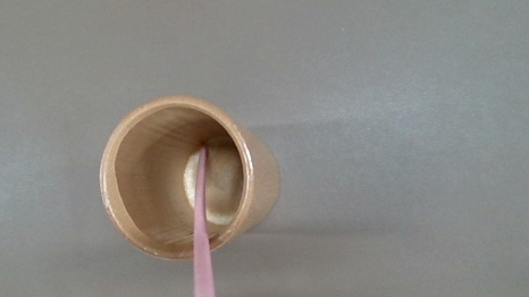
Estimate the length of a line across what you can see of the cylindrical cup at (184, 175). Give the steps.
True span ≈ 8.3 cm
Endpoints: (142, 105), (225, 242)
Span in the image = √((225 - 142)² + (242 - 105)²) = 160 px
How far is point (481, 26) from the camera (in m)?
0.304
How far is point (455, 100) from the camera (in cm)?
30.8
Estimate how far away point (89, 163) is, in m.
0.363
